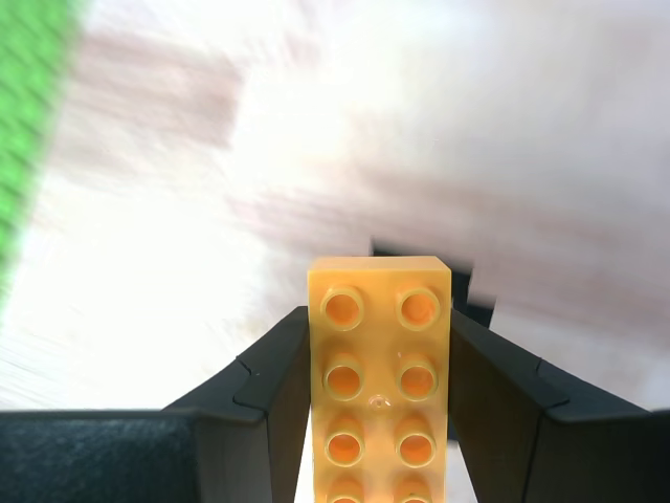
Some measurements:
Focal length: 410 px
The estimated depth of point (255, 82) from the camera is 205 mm.
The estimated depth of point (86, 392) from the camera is 211 mm.
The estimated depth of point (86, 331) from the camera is 211 mm.
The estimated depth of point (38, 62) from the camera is 208 mm.
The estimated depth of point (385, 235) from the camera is 203 mm.
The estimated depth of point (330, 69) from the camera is 204 mm.
